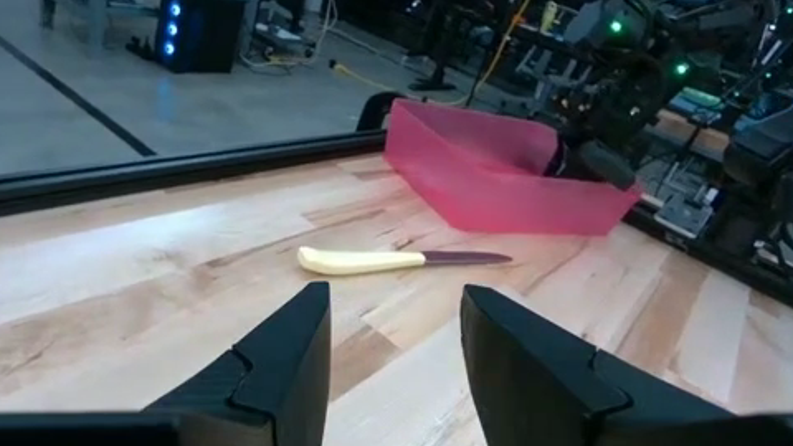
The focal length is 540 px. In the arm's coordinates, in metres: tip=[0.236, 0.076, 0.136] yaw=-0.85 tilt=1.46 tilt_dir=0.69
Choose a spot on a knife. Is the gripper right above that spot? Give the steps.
Knife: at (329, 263)
Where the gripper would land: below the image
Error right in the image ≈ 0.019 m
Error up in the image ≈ 0.234 m
Image right, in the arm's axes = (cos(yaw), sin(yaw)) = (cos(-0.85), sin(-0.85)) = (0.660, -0.751)
Image up, in the arm's axes = (-sin(yaw), cos(yaw)) = (0.751, 0.660)
Move = error right × image right + error up × image up = 0.019 × (0.660, -0.751) + 0.234 × (0.751, 0.660) = (0.188, 0.140) m
Target = tip + move = (0.236, 0.076) + (0.188, 0.140) = (0.424, 0.216) m
Length of the move = √(0.188² + 0.140²) = 0.234 m
Lined up (within 0.02 m)? 0.234 ≥ 0.02, so no
